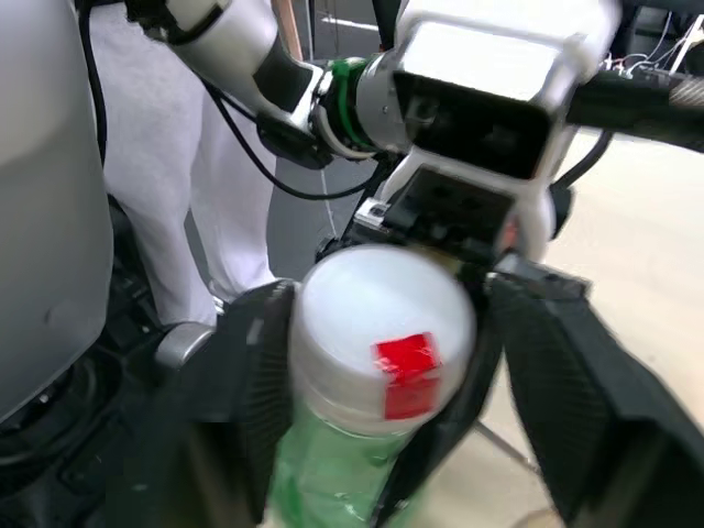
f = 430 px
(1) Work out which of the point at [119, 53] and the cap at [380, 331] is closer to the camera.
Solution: the cap at [380, 331]
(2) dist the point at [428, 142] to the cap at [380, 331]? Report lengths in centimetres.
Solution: around 6.9 cm
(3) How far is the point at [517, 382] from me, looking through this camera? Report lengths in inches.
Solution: around 3.3 in
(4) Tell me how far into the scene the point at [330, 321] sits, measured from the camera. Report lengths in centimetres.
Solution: around 8.7 cm
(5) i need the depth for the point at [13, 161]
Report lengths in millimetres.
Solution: around 179 mm
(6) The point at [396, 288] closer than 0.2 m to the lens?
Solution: yes
